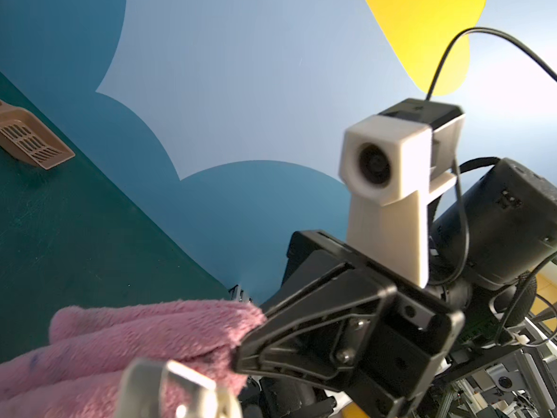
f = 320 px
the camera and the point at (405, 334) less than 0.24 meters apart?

yes

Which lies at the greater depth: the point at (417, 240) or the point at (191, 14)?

the point at (191, 14)

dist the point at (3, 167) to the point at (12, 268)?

0.148 meters

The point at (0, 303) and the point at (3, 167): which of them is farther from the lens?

the point at (3, 167)

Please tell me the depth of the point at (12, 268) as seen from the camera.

0.309 meters

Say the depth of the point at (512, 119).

0.609 meters

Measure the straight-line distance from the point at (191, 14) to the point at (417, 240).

0.502 meters

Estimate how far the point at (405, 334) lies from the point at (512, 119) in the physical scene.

0.574 meters

